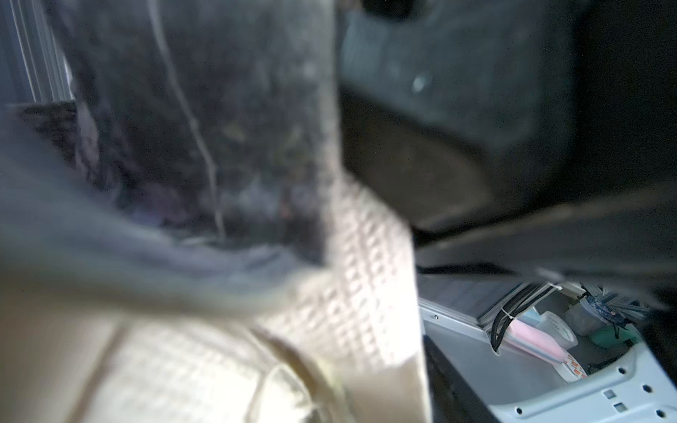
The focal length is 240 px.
Going straight from the surface at (631, 370) to the surface at (584, 390) covers five centimetres.
The z-distance from the camera to the surface at (484, 341) is sixty-two centimetres.
The surface at (631, 370) lies at roughly twenty-six centimetres from the camera.
From the viewpoint of this photo, the surface at (424, 362) is seven centimetres away.
The scene depth at the surface at (578, 400) is twenty-seven centimetres.
The distance separating the surface at (469, 339) and the surface at (565, 369) is roughly twenty-nine centimetres.
The surface at (584, 390) is at a depth of twenty-seven centimetres.
The estimated depth of the surface at (469, 339) from the camera is sixty-one centimetres.
